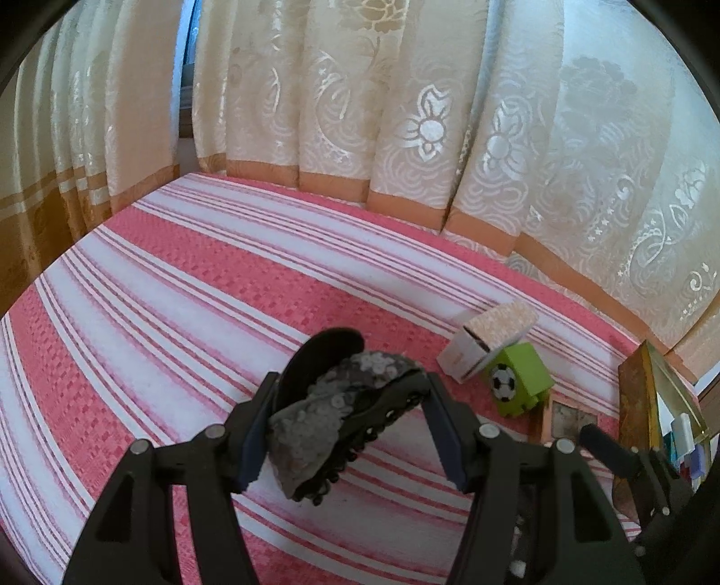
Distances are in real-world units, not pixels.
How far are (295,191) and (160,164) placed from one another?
0.228m

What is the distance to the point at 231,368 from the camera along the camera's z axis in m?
0.152

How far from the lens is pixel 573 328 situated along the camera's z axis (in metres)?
0.244

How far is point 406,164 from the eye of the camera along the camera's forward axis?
266 millimetres

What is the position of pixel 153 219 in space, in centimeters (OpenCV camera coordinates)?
(-23.3, -10.4, 24.9)

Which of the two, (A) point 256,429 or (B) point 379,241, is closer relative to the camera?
(A) point 256,429

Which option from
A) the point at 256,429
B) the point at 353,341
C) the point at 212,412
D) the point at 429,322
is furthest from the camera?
the point at 429,322

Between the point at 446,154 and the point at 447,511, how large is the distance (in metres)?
0.301

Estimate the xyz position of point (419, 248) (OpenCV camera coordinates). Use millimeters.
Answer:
(72, -63, 283)

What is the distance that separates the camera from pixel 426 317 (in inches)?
8.35

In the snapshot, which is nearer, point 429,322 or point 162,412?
point 162,412

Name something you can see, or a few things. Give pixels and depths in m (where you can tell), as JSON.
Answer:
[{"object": "brown-gold open container", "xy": [634, 396]}, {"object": "copper-framed square box", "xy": [567, 418], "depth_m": 0.141}, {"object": "beige glitter lid", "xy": [486, 342], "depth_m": 0.145}, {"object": "pink-and-white striped bedcover", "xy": [180, 292], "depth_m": 0.184}]

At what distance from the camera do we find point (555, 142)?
0.203 meters

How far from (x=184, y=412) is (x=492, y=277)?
0.998 feet

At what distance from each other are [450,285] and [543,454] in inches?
7.84

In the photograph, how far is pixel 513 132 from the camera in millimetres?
188

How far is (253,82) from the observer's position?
236 millimetres

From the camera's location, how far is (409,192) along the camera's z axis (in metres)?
0.287
